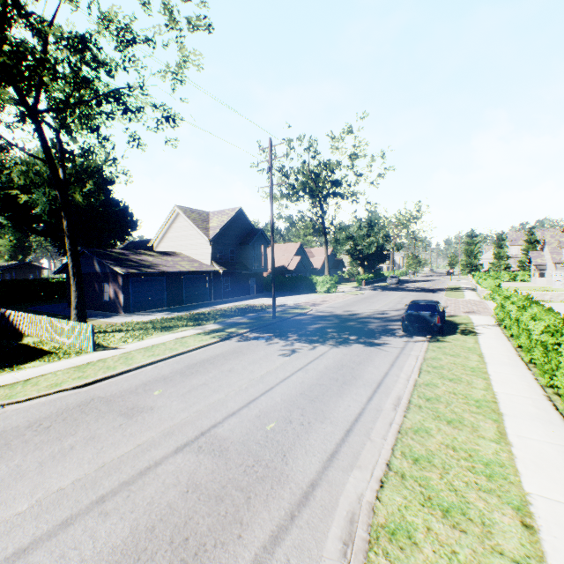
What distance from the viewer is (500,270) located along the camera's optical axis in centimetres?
6712

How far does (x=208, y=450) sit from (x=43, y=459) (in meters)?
3.13

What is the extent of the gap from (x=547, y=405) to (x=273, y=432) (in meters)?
6.73

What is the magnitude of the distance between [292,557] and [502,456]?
4.22m

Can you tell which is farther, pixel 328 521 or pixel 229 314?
pixel 229 314

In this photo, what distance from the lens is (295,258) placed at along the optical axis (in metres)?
46.7

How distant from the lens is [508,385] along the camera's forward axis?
26.5ft

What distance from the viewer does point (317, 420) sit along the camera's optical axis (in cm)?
663

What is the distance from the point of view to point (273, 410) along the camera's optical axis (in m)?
7.15

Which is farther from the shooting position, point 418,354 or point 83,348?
point 83,348

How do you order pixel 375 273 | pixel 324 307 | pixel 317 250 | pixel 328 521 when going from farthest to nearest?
pixel 317 250 → pixel 375 273 → pixel 324 307 → pixel 328 521

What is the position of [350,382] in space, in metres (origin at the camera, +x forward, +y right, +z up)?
(8.74, 2.12, -3.13)

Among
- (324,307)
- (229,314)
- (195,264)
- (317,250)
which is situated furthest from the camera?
(317,250)

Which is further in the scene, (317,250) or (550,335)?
(317,250)

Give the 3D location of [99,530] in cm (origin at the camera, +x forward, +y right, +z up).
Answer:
(390, -253, -345)

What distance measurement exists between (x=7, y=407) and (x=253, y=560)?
8.09 metres

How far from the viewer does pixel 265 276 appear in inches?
1866

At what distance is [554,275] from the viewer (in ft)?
125

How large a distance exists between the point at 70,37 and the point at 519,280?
6752cm

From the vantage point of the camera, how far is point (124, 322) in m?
19.5

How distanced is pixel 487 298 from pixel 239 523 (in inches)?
1208

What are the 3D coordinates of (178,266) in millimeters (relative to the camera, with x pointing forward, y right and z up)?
(27906, -10247, 1526)

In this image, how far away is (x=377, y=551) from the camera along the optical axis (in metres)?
3.47
